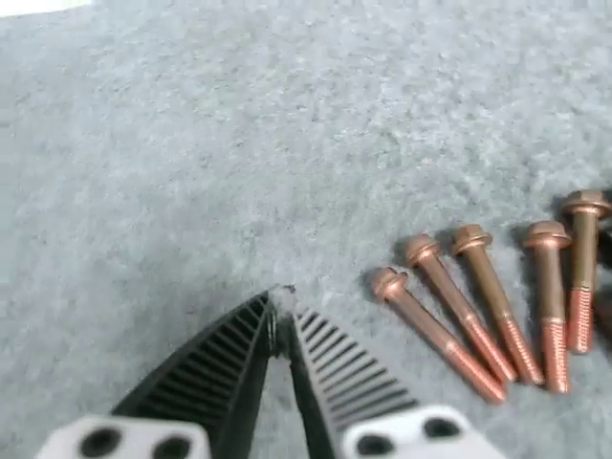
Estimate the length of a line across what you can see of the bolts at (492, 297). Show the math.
Real span ≈ 7.1 cm
Endpoints: (465, 226), (524, 380)
Span in pixels = √((524 - 465)² + (380 - 226)²) = 165 px
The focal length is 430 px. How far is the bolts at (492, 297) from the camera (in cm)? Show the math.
Depth = focal length · real span / span in pixels = 430 · 7.1 / 165 = 18.5 cm
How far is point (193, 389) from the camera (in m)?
0.088
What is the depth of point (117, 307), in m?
0.257
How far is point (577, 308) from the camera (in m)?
0.182
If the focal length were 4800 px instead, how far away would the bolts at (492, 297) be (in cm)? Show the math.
Depth = focal length · real span / span in pixels = 4800 · 7.1 / 165 = 206.5 cm
